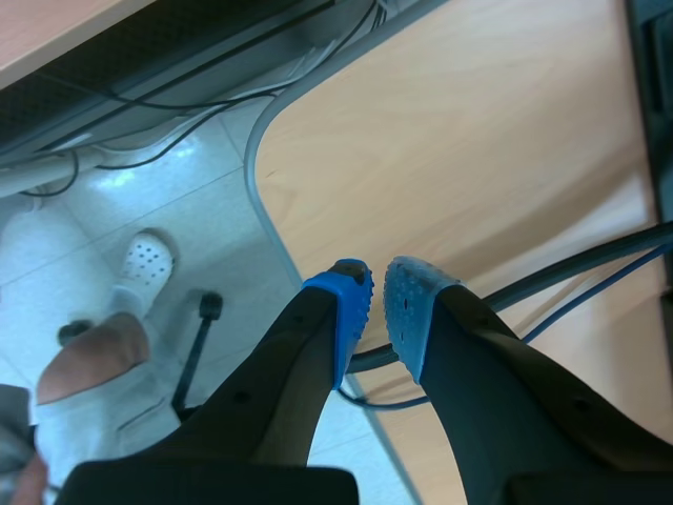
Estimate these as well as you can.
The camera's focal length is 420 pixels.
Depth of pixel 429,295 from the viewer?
4.0 inches

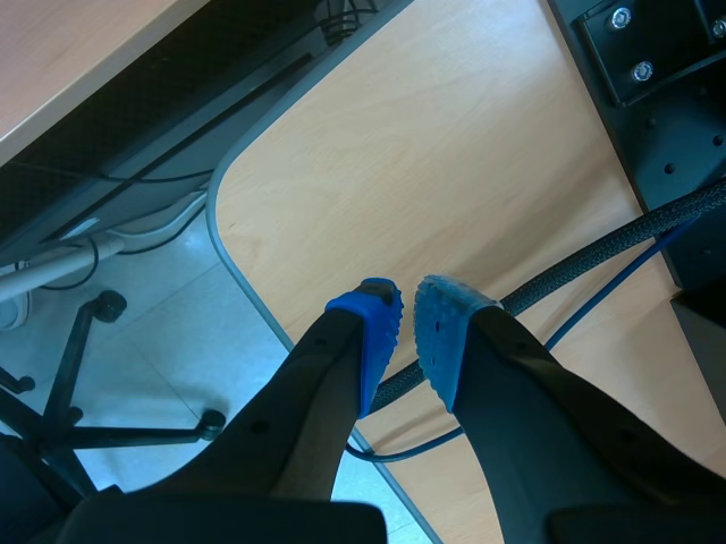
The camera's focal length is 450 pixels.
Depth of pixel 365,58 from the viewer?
9.7 inches

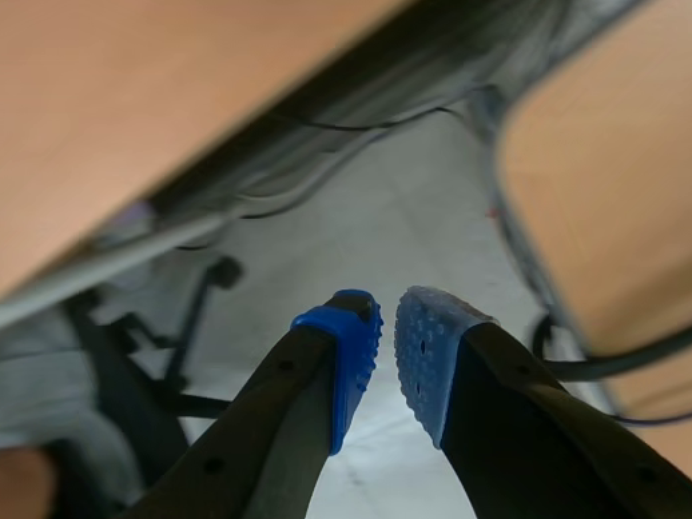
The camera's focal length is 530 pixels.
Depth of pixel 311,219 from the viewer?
42.6 inches

